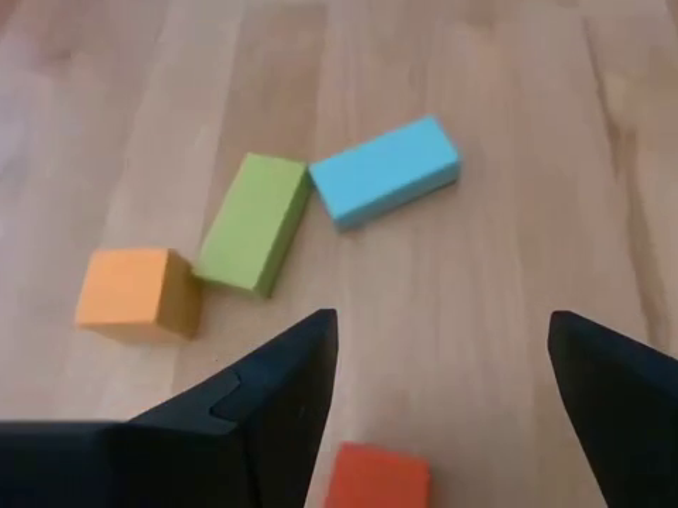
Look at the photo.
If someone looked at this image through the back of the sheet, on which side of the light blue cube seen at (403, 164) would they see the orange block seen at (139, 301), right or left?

Right

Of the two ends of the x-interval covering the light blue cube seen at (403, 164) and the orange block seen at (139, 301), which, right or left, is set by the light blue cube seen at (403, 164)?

Right

